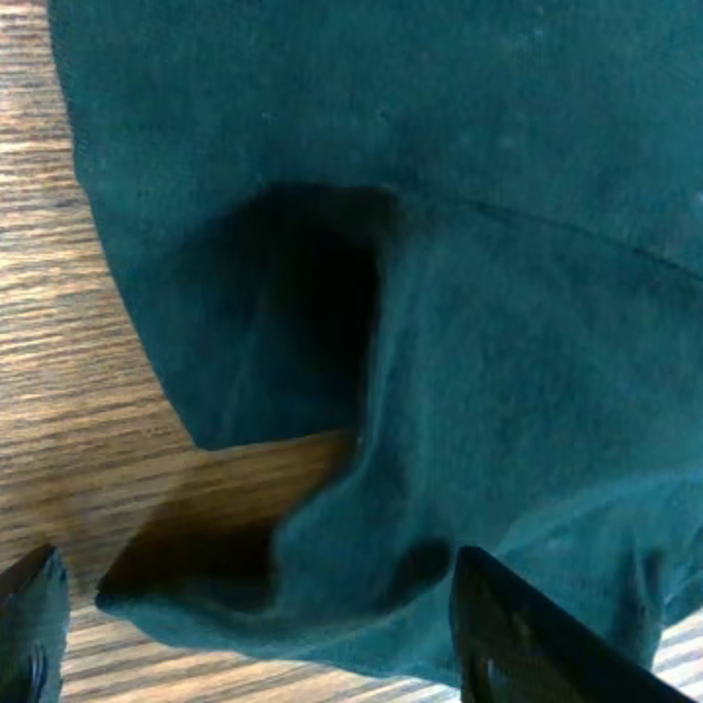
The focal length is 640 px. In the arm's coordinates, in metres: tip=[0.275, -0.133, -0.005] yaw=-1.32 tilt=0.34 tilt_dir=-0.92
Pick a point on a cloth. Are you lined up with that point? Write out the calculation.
Cloth: pixel (489, 223)
Where the gripper would land: (235, 533)
Offset right in the picture: about 0.042 m
Offset up in the picture: about 0.050 m
Picture right, in the arm's axes = (cos(yaw), sin(yaw)) = (cos(-1.32), sin(-1.32)) = (0.248, -0.969)
Picture up, in the arm's axes = (-sin(yaw), cos(yaw)) = (0.969, 0.248)
Move = offset right * picture right + offset up * picture up = 0.042 * (0.248, -0.969) + 0.050 * (0.969, 0.248) = (0.059, -0.028) m
New position = tip + move = (0.275, -0.133) + (0.059, -0.028) = (0.334, -0.161) m
Length of the move = sqrt(0.059^2 + (-0.028)^2) = 0.065 m
Lined up (within 0.02 m)? 0.065 >= 0.02, so no
